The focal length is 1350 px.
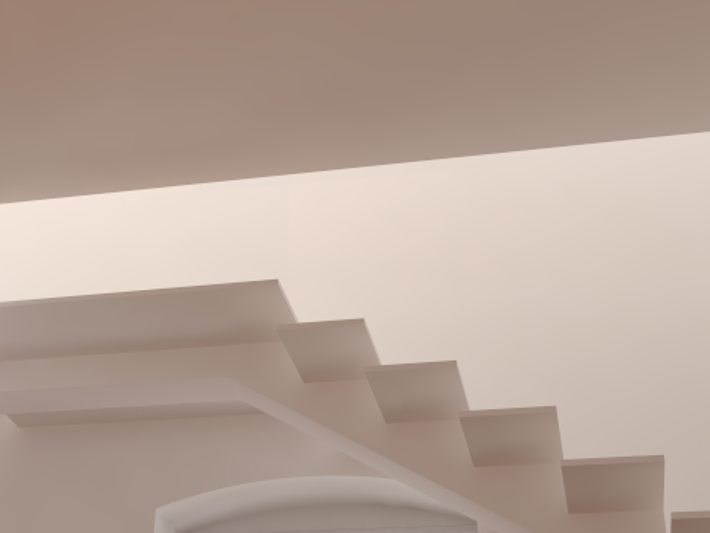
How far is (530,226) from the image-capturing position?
5891mm

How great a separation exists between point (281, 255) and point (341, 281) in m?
0.31

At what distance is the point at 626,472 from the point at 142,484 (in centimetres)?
221

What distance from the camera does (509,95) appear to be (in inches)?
172

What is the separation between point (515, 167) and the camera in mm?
6046

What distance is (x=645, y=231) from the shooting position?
578 centimetres

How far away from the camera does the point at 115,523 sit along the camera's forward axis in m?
5.58

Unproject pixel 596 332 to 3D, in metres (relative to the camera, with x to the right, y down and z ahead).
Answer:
(0.97, 0.26, 5.61)

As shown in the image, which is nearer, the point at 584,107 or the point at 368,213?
the point at 584,107

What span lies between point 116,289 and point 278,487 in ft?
3.96

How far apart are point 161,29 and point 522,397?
231 centimetres

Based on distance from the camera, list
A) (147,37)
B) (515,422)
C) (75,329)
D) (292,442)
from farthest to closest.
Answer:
(292,442) → (75,329) → (515,422) → (147,37)

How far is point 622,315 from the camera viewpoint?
221 inches

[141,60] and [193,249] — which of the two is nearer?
[141,60]

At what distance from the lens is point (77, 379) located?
203 inches

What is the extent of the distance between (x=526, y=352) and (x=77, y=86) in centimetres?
227

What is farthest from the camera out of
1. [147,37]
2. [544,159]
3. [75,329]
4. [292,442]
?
[544,159]

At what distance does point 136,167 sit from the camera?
4714mm

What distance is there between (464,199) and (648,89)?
69.1 inches

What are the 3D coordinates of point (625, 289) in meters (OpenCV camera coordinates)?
(1.10, 0.09, 5.68)

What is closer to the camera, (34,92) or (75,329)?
(34,92)

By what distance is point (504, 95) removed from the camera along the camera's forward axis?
171 inches

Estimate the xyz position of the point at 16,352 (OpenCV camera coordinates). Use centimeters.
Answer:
(-131, 33, 517)
